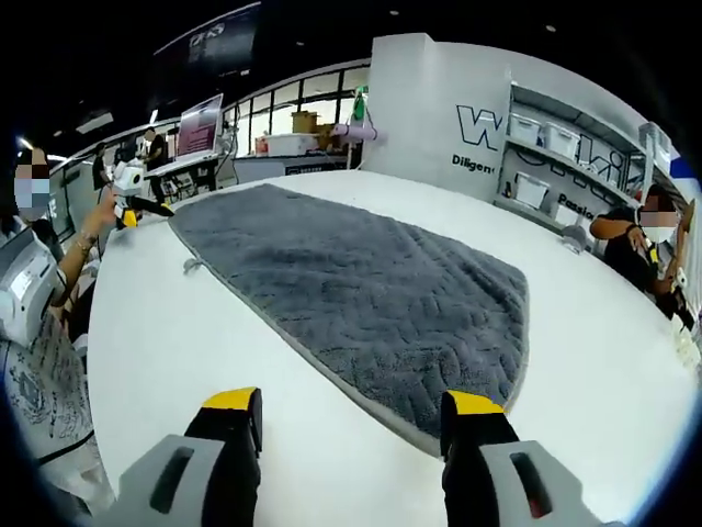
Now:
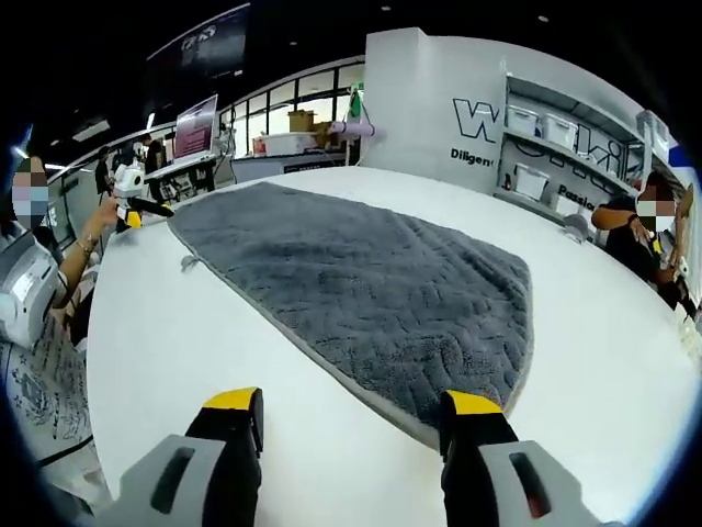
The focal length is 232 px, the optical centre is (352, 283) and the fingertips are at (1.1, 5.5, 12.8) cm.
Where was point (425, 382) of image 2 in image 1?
[423, 391]
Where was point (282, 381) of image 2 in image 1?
[282, 385]
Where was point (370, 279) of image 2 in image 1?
[372, 289]
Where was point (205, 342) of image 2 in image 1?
[207, 346]
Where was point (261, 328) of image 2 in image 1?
[262, 333]
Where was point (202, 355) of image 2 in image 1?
[204, 358]
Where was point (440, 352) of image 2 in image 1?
[438, 363]
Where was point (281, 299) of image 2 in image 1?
[285, 306]
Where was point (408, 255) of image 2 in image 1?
[409, 264]
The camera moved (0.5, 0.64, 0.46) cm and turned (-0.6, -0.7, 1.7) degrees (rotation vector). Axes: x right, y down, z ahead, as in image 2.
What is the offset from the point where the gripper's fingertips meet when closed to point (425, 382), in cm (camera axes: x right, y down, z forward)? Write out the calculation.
Same point in image 1: (423, 391)
Lens distortion: too large to triangulate
Depth by eye ≈ 13.0 cm
Right of the camera ≈ 4.5 cm
Down from the camera ≈ 6.2 cm
Offset = (right, down, depth) − fingertips = (4.5, 6.2, 13.0) − (1.1, 5.5, 12.8) = (3.4, 0.7, 0.2) cm
Is that point where the fingertips would close? maybe
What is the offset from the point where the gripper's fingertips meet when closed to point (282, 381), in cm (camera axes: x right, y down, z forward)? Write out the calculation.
Same point in image 1: (282, 385)
Lens distortion: small
With the camera's turn undone = (282, 385) rotated by (0.6, 0.7, -1.7) degrees = (288, 384)
Disparity in x = 288 − 282 = 6 px, too small to triangulate
Depth by eye ≈ 13.6 cm
Right of the camera ≈ -4.5 cm
Down from the camera ≈ 6.4 cm
Offset = (right, down, depth) − fingertips = (-4.5, 6.4, 13.6) − (1.1, 5.5, 12.8) = (-5.6, 0.9, 0.8) cm
Is that point where the fingertips would close? no
